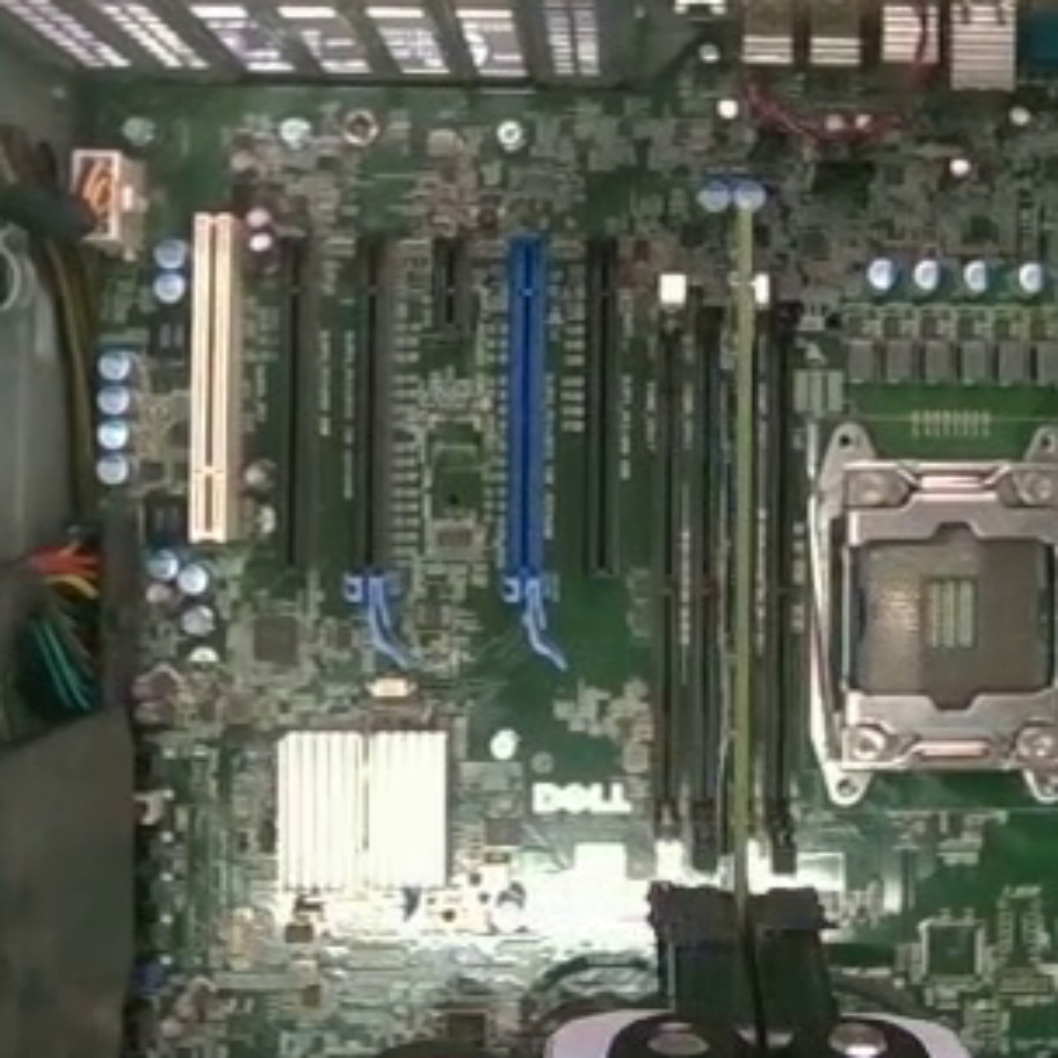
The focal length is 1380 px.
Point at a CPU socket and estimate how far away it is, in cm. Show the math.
Pixel: (948, 565)
Endpoints: (950, 466), (955, 772)
Size in the image = √((955 - 950)² + (772 - 466)²) = 306 px
Real size ≈ 8.3 cm
Depth = focal length × real size / size in the image = 1380 × 8.3 / 306 = 37.4 cm
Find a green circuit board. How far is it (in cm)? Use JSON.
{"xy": [941, 259], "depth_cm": 37.7}
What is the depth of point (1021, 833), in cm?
37.5
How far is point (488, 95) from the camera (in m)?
0.374
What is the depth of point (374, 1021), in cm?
36.7
